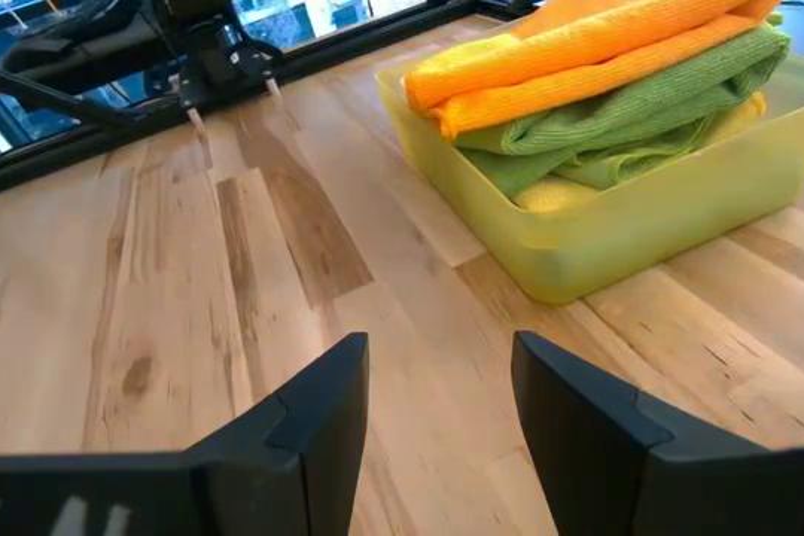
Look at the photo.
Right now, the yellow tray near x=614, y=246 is 154 mm from the gripper tips.
